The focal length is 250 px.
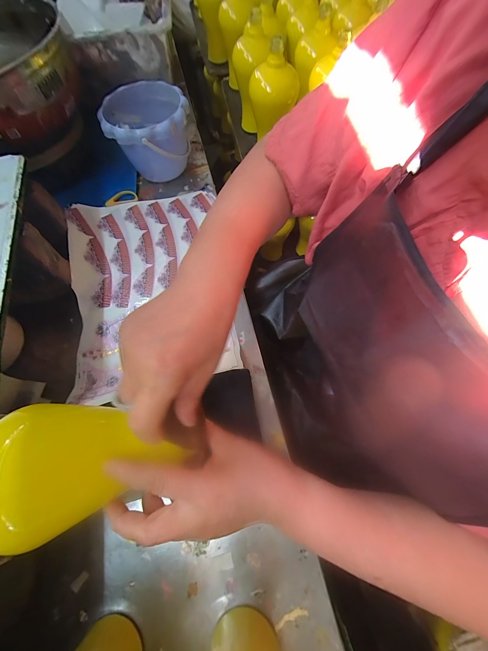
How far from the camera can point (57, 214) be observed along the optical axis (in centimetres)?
40.7

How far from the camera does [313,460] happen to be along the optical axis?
36.3cm

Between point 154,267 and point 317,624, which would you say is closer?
point 317,624

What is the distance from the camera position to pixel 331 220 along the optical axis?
0.28m

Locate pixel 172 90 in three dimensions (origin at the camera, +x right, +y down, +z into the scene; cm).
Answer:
(-13.4, -44.0, 46.6)

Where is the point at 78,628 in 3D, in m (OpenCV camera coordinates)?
(-0.182, 0.333, 0.272)

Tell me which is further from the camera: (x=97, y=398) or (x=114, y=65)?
(x=114, y=65)

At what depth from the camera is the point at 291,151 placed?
24.2cm

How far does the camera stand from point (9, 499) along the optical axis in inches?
7.03

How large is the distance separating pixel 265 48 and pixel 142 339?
81.2cm

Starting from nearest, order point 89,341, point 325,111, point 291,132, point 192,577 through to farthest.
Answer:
point 325,111, point 291,132, point 192,577, point 89,341

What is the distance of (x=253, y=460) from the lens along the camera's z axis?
0.22 metres

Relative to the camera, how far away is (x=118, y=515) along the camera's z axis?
204 millimetres

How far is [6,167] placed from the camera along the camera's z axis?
0.35m

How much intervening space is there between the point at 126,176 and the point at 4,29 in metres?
0.28

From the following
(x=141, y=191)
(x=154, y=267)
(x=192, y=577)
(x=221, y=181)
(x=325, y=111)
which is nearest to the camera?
(x=325, y=111)

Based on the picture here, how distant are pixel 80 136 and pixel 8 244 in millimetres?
317

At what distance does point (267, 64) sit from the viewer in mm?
502

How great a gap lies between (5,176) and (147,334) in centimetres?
37.8

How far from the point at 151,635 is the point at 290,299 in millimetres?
443

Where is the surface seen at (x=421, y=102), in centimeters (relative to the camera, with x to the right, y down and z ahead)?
(11.0, -13.9, 15.4)

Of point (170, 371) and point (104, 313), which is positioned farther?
point (104, 313)

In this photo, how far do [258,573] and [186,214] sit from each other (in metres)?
0.56
